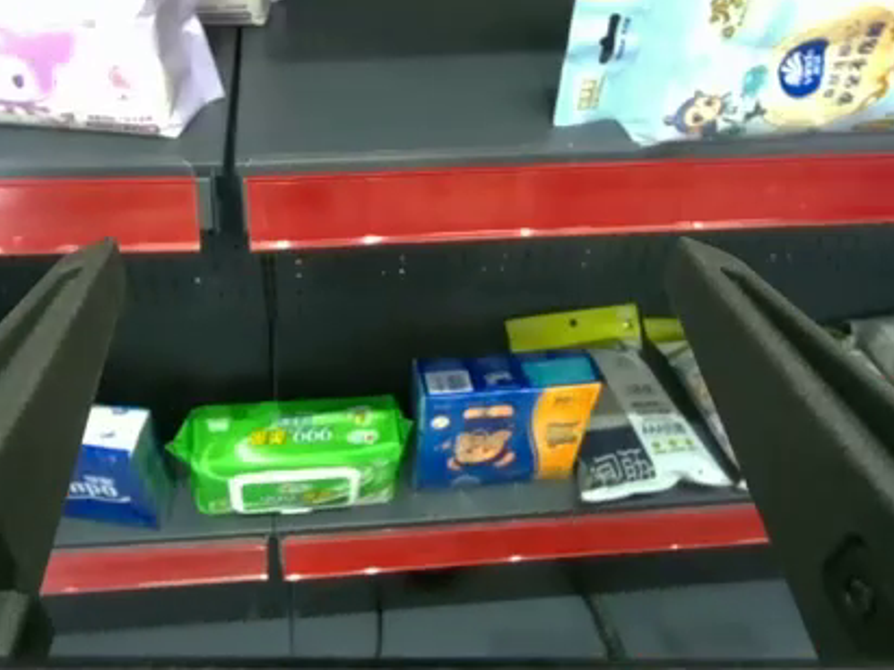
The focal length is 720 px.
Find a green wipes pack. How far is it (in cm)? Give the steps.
Position in the image: (287, 456)
Edges: (184, 461), (402, 450)
Size in pixels = sqrt((402 - 184)**2 + (461 - 450)**2) = 218 px
Physical size ~ 18.3 cm
Depth = focal length * physical size / size in pixels = 720 * 18.3 / 218 = 60.4 cm
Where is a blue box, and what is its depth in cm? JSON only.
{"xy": [118, 488], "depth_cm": 57.3}
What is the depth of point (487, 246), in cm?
75.6
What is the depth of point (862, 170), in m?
0.403
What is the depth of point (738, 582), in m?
1.009
